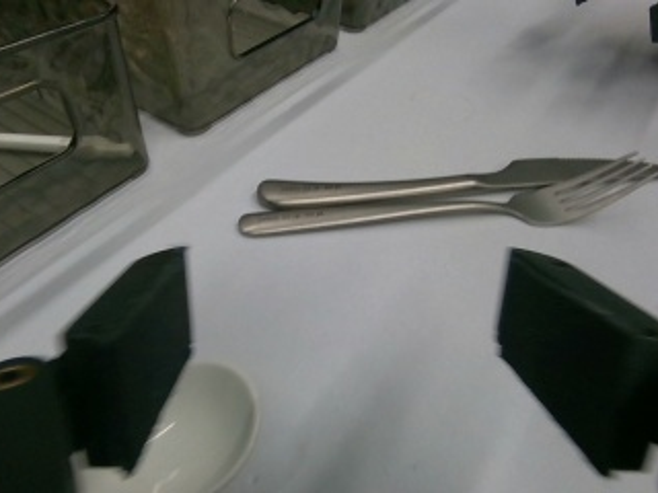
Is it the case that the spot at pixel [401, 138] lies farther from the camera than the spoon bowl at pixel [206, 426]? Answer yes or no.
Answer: yes
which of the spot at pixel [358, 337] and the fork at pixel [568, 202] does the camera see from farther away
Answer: The fork at pixel [568, 202] is further.
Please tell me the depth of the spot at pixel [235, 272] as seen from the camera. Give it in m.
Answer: Roughly 0.186 metres from the viewpoint.
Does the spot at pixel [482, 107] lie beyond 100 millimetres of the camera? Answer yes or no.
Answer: yes
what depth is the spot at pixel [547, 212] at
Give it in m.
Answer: It's about 0.225 metres away.
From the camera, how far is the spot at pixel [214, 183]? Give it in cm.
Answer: Somewhere near 22.2 centimetres.
